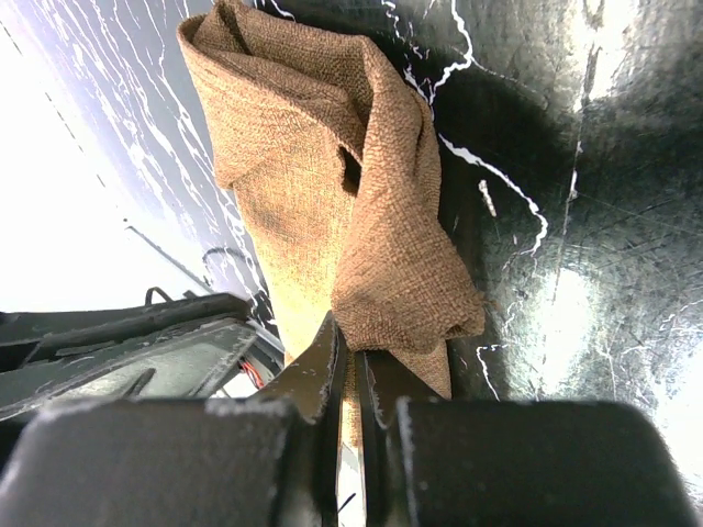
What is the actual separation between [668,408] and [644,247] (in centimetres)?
5.2

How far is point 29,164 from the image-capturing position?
1.821ft

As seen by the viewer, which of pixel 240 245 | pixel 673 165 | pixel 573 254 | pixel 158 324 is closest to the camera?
pixel 673 165

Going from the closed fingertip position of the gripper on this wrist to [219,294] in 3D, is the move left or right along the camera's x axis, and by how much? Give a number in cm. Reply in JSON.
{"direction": "left", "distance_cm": 4.8}

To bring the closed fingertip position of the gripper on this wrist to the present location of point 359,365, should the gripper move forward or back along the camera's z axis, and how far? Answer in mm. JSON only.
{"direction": "back", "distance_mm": 51}

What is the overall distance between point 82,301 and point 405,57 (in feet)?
2.37

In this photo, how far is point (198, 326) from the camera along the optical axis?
0.15 m

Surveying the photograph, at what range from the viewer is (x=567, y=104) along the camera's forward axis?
0.296 ft

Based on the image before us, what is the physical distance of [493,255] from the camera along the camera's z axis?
5.14 inches

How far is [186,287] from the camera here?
53.7 centimetres

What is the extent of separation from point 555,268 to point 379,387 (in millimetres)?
64

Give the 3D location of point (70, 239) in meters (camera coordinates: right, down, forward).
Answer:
(-0.418, -0.042, 0.625)

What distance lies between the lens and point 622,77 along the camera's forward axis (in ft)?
0.26

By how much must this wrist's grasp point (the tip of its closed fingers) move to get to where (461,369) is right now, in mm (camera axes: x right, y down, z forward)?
(46, 23, 32)

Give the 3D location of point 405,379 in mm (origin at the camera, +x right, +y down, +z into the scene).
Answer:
(10, 23, 88)

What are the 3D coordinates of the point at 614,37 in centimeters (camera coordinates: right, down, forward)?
(4.7, -4.2, 7.8)

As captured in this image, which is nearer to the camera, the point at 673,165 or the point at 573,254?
the point at 673,165

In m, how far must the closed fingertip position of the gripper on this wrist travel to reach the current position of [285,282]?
0.07

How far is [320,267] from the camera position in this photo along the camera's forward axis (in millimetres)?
186

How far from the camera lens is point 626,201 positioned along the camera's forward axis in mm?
93

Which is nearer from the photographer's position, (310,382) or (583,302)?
(310,382)

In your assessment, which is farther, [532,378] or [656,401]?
[532,378]

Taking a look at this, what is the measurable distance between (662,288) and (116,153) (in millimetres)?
442

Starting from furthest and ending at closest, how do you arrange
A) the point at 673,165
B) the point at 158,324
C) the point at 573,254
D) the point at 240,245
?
the point at 240,245
the point at 158,324
the point at 573,254
the point at 673,165

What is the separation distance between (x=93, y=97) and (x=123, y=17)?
16.2 cm

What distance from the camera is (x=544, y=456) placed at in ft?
0.10

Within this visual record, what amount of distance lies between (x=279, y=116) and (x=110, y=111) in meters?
0.29
